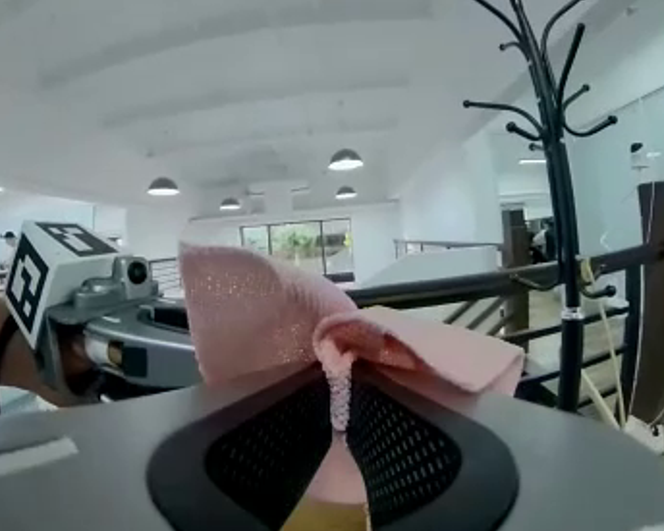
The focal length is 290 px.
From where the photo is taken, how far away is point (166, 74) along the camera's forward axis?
3052 mm

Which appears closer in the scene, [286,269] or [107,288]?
[286,269]

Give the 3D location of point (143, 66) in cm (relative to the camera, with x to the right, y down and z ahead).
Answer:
(-243.8, -241.1, 280.1)

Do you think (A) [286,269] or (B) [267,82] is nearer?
(A) [286,269]

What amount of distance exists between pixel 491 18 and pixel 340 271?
544.4 cm

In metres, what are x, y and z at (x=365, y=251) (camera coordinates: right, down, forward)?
(0.736, -0.290, 6.320)

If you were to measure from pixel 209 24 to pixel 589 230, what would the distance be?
210.06 inches

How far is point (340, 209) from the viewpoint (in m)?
6.22

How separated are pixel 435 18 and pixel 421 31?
0.26 m

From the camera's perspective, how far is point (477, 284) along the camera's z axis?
86.8 cm

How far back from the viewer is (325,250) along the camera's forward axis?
6.44 meters

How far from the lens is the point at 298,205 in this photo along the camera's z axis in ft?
20.54

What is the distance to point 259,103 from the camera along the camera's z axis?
3.93 m

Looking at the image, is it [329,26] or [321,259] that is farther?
[321,259]

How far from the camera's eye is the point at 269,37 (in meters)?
2.70

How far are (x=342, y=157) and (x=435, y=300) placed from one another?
11.811ft

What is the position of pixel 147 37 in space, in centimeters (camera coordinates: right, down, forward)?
(-213.6, -246.2, 236.2)

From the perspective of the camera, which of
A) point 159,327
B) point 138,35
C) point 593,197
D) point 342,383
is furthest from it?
point 593,197

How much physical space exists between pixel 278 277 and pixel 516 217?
2.65 metres

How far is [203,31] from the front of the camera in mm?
2464

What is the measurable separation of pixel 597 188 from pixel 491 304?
2.44 meters

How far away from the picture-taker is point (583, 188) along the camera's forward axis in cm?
304.2

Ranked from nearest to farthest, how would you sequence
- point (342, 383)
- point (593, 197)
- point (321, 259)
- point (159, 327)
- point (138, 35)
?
point (342, 383), point (159, 327), point (138, 35), point (593, 197), point (321, 259)
